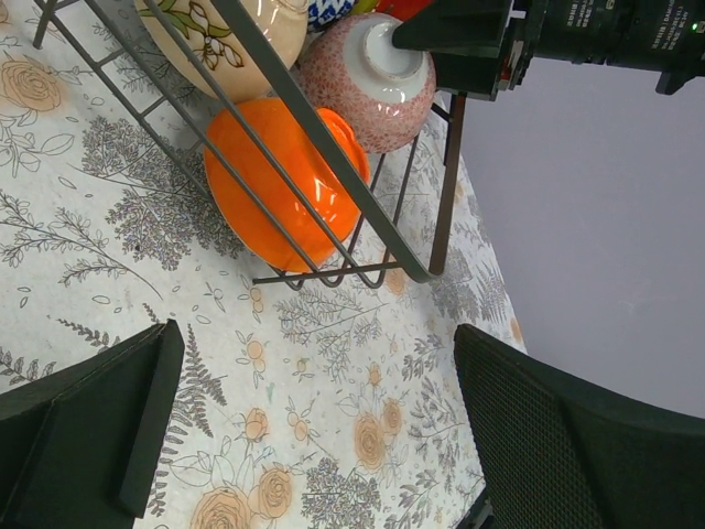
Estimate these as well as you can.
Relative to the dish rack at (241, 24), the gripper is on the right.
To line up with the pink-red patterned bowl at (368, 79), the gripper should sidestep right.
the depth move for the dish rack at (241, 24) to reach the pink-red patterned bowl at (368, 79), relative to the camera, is farther
